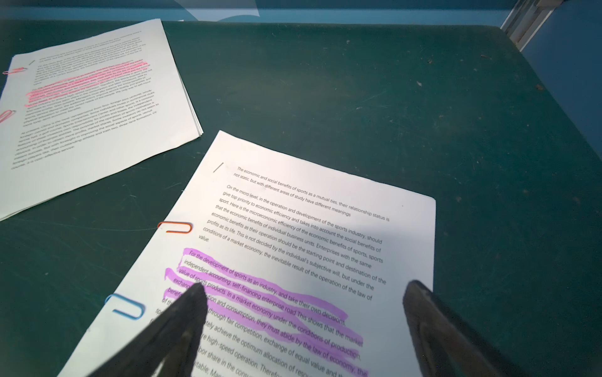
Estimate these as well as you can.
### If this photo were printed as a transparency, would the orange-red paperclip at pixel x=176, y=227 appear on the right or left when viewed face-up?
Left.

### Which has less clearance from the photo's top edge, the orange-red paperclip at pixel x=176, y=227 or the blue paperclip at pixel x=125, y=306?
The orange-red paperclip.

